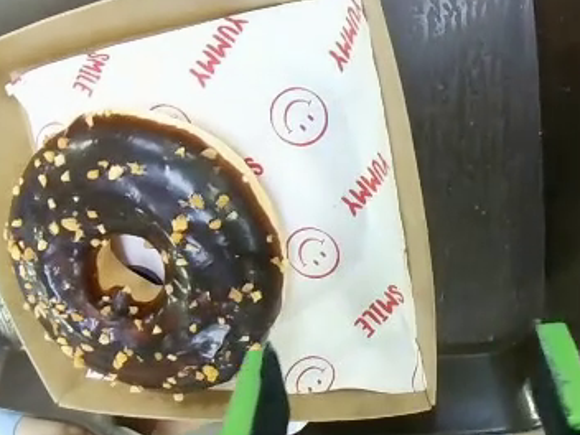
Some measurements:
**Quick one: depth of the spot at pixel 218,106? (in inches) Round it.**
7 inches.

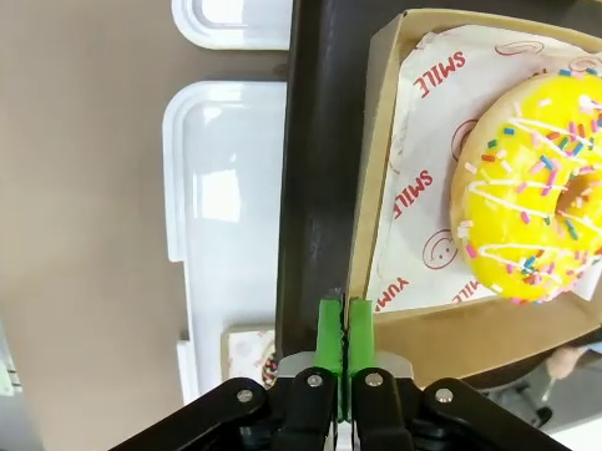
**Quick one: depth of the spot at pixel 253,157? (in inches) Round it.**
17 inches.

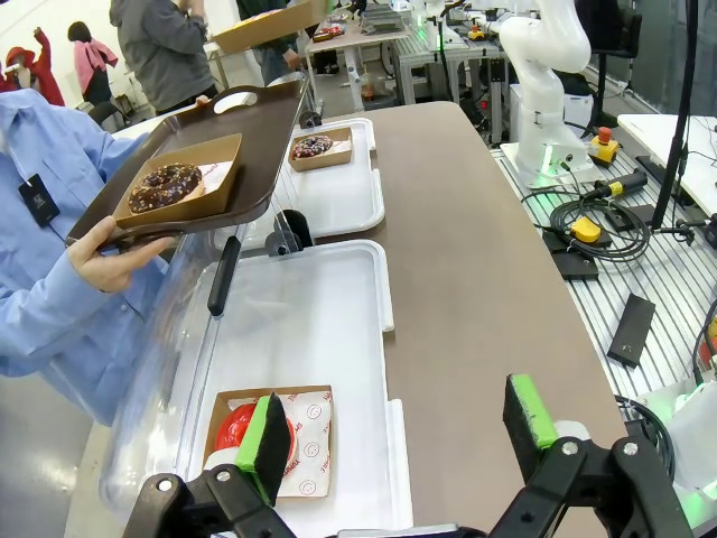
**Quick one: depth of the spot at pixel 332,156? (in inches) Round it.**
33 inches.

